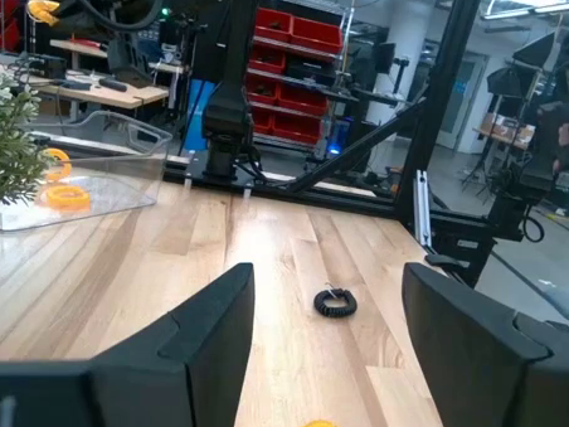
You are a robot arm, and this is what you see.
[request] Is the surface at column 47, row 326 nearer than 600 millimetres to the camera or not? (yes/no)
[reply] Yes.
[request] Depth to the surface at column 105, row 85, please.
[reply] Roughly 212.3 centimetres.
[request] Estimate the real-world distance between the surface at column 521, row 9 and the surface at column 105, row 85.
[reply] Roughly 433.5 centimetres.
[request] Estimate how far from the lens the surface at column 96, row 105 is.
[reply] Roughly 196.8 centimetres.
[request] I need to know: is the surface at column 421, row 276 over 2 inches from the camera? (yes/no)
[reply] Yes.
